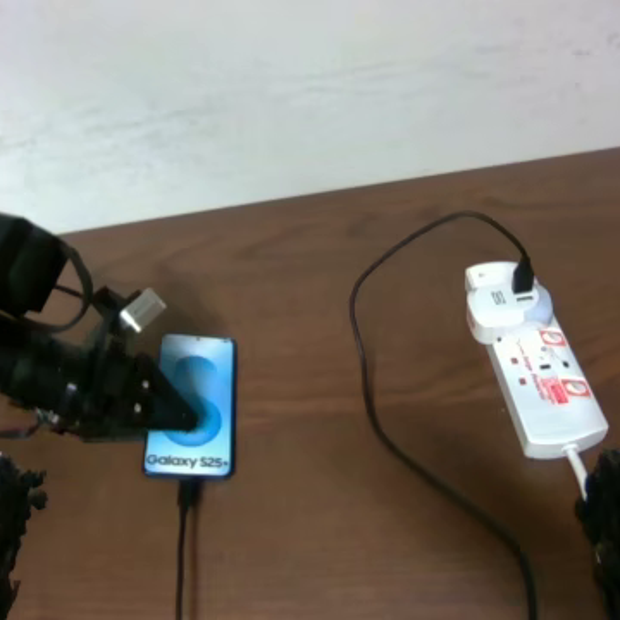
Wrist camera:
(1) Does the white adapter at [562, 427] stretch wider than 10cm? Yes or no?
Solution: no
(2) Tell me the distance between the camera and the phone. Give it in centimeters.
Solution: 48.6cm
